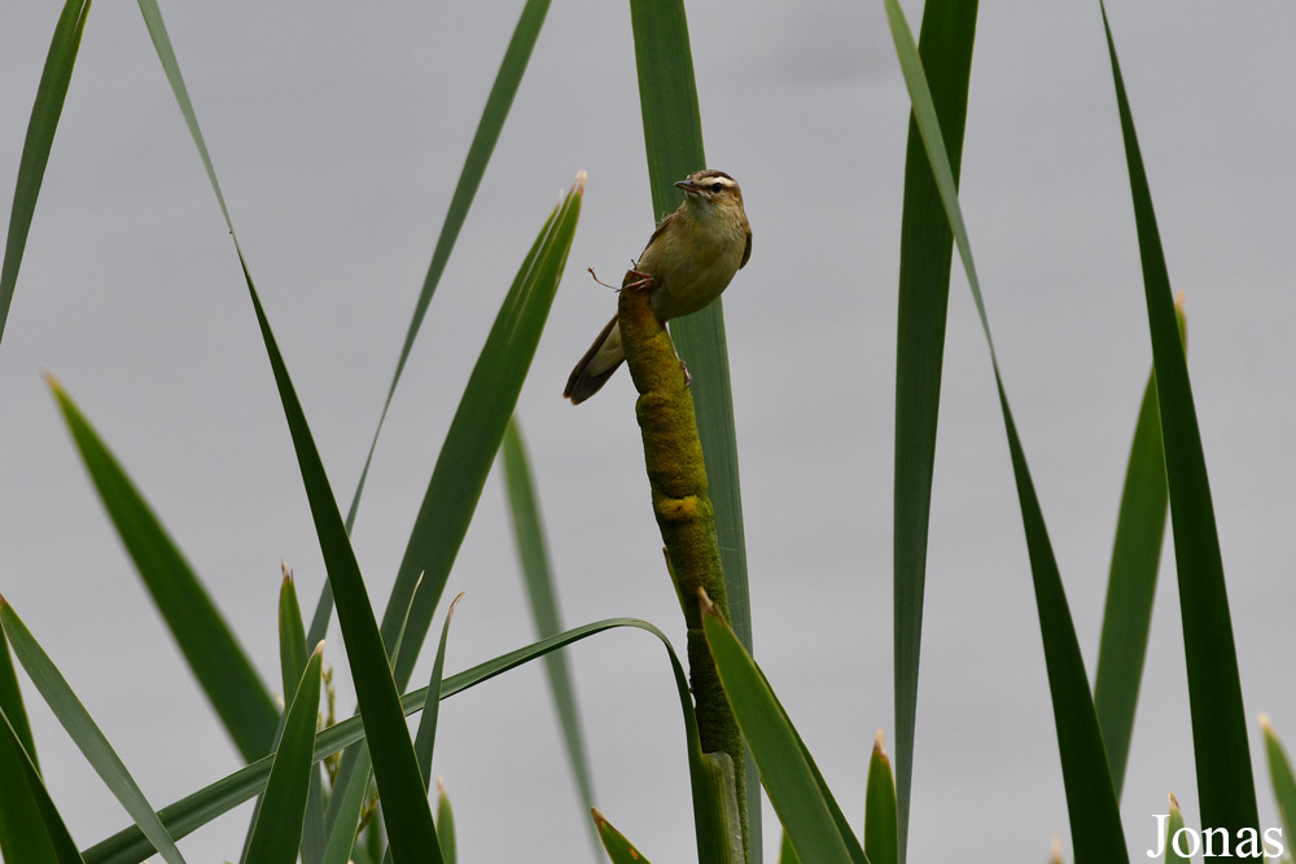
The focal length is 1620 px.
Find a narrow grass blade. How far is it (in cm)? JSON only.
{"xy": [468, 463], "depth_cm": 61.9}
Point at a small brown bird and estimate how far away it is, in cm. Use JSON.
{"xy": [677, 267], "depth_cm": 65.0}
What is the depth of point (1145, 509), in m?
0.662
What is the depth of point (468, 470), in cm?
61.9
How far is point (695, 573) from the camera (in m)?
0.539
